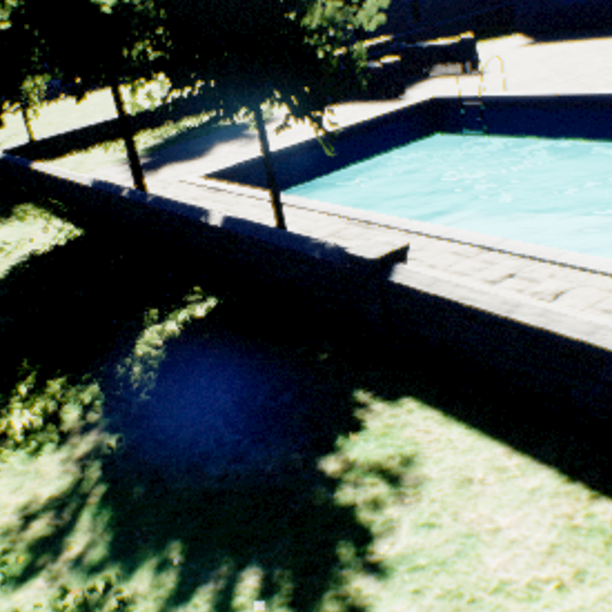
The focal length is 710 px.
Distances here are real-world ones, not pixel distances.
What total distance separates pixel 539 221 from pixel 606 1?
13.9 m

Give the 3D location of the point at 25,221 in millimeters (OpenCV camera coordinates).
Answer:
(-6477, -1966, 15609)

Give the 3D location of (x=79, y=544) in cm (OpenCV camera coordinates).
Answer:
(-171, 175, 530)

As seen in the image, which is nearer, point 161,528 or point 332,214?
point 161,528

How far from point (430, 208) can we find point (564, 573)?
15302mm

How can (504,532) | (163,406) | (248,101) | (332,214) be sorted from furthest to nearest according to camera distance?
(332,214)
(248,101)
(163,406)
(504,532)

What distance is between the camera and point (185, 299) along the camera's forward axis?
9358mm

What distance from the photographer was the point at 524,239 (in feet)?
49.1

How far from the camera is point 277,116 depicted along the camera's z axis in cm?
2219

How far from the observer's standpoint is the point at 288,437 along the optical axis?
612 cm

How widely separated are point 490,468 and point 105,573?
9.21ft

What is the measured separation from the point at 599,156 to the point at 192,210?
10.3 meters

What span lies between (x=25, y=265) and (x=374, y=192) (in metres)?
10.2

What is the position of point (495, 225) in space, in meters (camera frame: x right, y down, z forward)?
(4.09, -1.85, 16.27)

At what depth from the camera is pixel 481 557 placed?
464 cm

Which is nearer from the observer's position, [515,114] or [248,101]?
[248,101]

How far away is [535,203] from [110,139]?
15.1 meters

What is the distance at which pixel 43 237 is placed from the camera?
13959 millimetres

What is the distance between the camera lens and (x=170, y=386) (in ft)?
23.6

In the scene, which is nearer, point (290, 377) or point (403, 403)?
point (403, 403)

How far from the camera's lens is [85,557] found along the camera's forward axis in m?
5.16

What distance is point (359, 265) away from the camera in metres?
7.05

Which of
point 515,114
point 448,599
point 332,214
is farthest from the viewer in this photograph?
point 515,114
